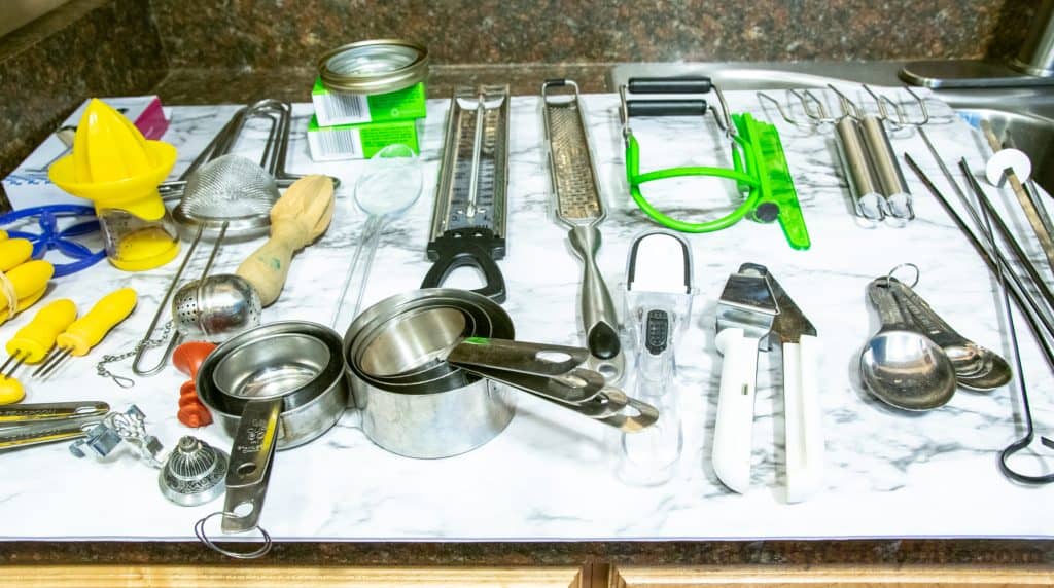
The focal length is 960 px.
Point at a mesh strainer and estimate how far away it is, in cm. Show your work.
Position in the image: (218, 214)
Edges: (134, 371), (248, 159)
Size in the image = √((248 − 134)² + (371 − 159)²) = 241 px
True size ≈ 18.8 cm
Distance from the camera = focal length × true size ÷ size in the image = 960 × 18.8 ÷ 241 = 74.9 cm
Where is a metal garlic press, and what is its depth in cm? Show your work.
Position in the image: (736, 394)
Edges: (752, 263), (788, 501)
Size in the image = √((788 − 752)² + (501 − 263)²) = 241 px
True size ≈ 14.8 cm
Distance from the camera = focal length × true size ÷ size in the image = 960 × 14.8 ÷ 241 = 59.0 cm
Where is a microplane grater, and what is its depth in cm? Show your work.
Position in the image: (582, 219)
Edges: (557, 80), (611, 382)
Size in the image = √((611 − 557)² + (382 − 80)²) = 307 px
True size ≈ 24.8 cm
Distance from the camera = focal length × true size ÷ size in the image = 960 × 24.8 ÷ 307 = 77.6 cm
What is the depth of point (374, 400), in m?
0.561
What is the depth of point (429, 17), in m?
1.026
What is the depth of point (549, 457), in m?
0.576
